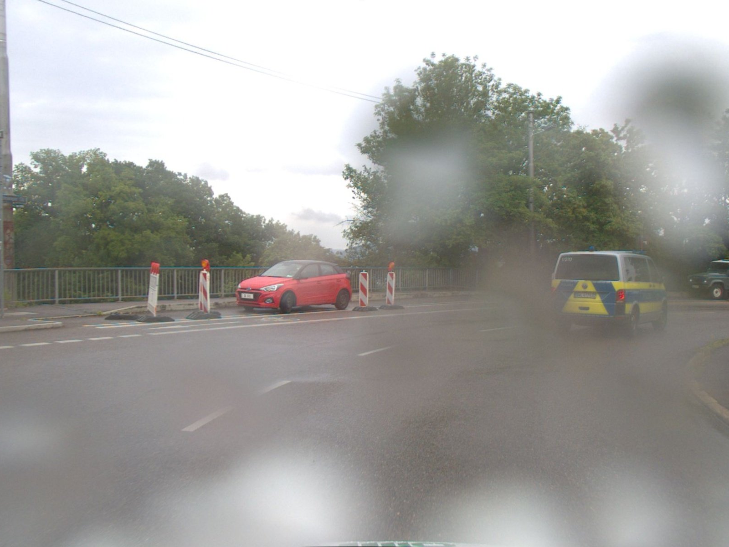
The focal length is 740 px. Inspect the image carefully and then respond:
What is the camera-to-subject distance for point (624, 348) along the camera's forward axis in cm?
1606

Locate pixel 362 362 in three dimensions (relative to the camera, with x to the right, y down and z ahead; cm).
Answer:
(-3, 133, 1153)

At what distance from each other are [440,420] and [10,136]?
17760mm

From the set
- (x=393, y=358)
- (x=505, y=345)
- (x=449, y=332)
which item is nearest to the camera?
(x=393, y=358)

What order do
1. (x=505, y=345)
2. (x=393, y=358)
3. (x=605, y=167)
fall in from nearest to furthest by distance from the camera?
(x=393, y=358), (x=505, y=345), (x=605, y=167)

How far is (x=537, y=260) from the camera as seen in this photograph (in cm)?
3985

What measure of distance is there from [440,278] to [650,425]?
27.7 metres

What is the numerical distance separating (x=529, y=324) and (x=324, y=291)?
6.36 m

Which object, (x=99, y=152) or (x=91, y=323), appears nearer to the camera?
(x=91, y=323)

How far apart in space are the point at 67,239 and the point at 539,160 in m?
42.0

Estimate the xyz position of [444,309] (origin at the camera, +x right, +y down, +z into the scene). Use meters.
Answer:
(2.66, 1.13, 24.45)

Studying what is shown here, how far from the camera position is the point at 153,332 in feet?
50.5

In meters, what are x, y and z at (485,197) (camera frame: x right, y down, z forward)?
(5.76, -3.46, 35.00)

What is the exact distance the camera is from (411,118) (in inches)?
1725

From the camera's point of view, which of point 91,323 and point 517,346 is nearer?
point 517,346

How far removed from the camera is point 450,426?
24.2ft

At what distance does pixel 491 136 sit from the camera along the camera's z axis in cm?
4279

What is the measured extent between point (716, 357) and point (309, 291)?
1208cm

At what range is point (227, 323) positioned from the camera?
17.9 m

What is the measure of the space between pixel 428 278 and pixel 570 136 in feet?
48.5

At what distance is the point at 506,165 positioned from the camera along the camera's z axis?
41596 millimetres

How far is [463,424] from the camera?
7.44 meters

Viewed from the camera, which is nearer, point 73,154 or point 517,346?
point 517,346
